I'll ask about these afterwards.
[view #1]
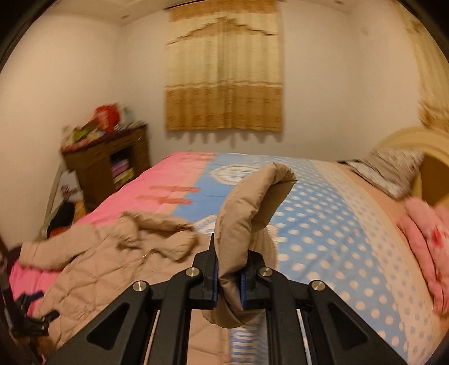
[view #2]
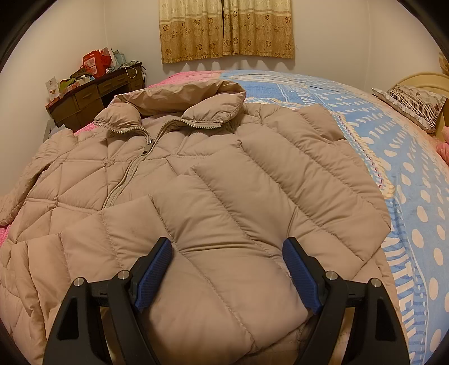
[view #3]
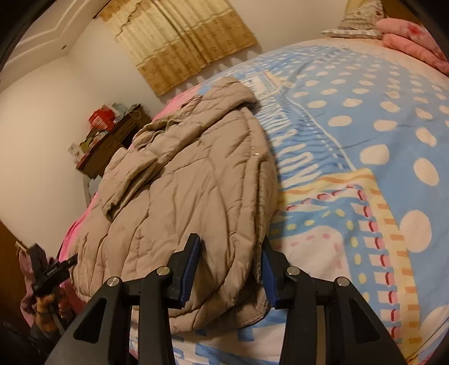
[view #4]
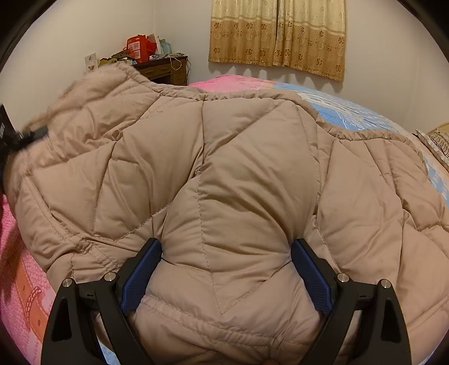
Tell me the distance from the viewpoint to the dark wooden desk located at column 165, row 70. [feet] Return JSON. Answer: {"result_ft": 4.7}
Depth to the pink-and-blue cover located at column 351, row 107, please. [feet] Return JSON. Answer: {"result_ft": 2.0}
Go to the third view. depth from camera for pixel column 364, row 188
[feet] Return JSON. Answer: {"result_ft": 0.3}
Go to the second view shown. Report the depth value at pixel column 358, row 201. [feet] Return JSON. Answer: {"result_ft": 0.3}
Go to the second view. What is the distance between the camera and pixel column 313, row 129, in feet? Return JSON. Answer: {"result_ft": 0.5}
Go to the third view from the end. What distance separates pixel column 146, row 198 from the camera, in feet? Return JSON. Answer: {"result_ft": 0.4}
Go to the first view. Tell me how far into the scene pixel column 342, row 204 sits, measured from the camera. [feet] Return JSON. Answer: {"result_ft": 2.3}
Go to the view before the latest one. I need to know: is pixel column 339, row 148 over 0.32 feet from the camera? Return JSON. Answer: {"result": true}
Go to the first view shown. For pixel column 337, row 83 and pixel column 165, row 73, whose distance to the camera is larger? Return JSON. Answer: {"result": "pixel column 165, row 73"}
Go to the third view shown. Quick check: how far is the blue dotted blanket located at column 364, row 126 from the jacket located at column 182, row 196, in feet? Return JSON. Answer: {"result_ft": 0.7}
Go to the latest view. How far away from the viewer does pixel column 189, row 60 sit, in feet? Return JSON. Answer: {"result_ft": 5.4}
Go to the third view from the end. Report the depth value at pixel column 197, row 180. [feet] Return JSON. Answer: {"result_ft": 0.4}
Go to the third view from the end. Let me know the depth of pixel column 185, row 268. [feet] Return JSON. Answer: {"result_ft": 0.3}
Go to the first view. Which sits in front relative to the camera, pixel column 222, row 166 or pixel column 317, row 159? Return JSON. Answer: {"result": "pixel column 222, row 166"}
